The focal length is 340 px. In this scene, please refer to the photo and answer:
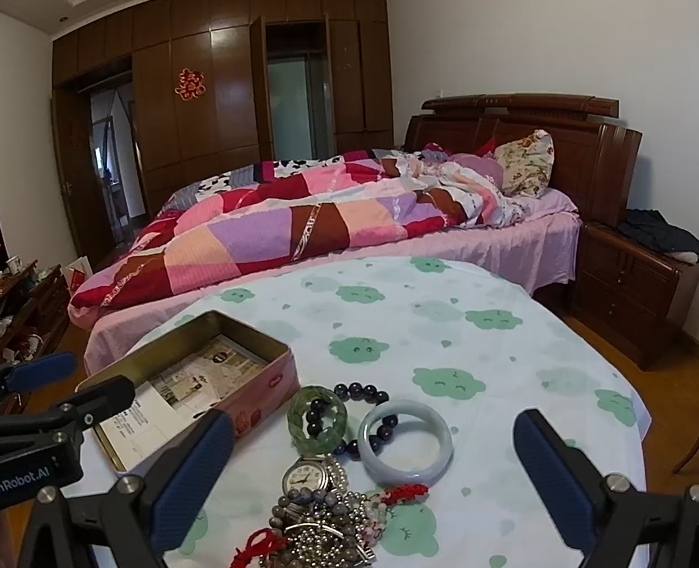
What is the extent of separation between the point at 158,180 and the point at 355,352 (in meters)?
3.265

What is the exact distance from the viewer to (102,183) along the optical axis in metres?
3.226

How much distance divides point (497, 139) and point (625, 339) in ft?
4.218

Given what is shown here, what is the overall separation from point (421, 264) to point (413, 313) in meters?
0.133

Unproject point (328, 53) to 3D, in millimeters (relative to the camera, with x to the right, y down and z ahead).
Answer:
(-235, -2233, 2698)

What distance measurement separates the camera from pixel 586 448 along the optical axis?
0.194m

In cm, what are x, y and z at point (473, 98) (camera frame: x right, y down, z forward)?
(82.6, -130.5, 196.5)

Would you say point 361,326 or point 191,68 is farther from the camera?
point 191,68

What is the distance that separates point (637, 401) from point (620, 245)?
1.140 meters

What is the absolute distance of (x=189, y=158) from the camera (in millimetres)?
2843

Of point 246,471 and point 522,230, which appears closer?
point 246,471

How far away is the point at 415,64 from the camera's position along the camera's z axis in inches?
105.78

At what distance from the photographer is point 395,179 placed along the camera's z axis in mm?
1353

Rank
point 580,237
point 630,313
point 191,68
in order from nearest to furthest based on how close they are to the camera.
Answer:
point 630,313 < point 580,237 < point 191,68

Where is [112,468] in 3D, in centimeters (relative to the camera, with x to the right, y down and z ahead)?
(-21.2, 15.2, 20.8)

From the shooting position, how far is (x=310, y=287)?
500 millimetres

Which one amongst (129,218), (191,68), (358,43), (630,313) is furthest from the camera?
(129,218)

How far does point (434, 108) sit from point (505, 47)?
85.4 cm

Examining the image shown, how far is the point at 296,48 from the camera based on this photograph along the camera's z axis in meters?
3.094

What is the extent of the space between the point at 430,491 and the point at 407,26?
364.1 cm

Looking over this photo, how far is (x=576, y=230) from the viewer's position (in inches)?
47.40

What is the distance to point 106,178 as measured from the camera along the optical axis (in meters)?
3.368

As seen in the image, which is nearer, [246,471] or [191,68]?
[246,471]
